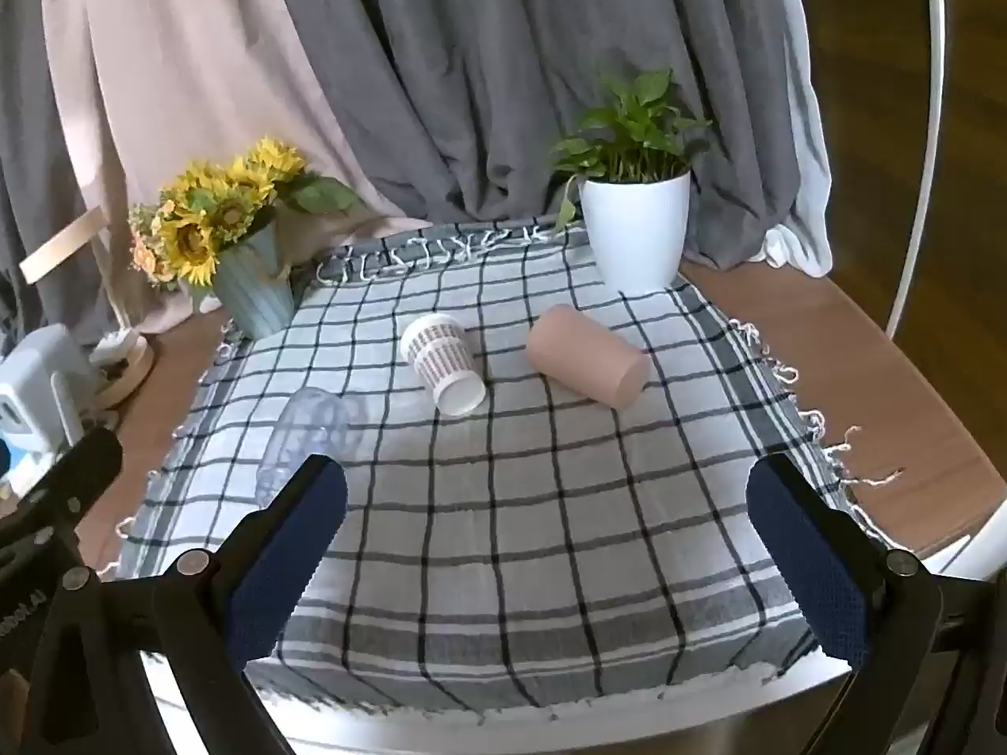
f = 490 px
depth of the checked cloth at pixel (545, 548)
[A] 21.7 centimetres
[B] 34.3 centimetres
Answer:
[B] 34.3 centimetres
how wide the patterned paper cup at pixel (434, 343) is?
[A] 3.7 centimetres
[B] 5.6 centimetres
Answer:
[B] 5.6 centimetres
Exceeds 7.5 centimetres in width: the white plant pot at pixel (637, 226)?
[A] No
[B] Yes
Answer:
[B] Yes
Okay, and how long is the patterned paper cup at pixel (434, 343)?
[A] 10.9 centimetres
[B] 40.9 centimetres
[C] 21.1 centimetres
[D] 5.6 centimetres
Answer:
[A] 10.9 centimetres
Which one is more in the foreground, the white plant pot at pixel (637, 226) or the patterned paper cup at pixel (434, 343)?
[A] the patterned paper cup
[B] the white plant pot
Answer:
[A] the patterned paper cup
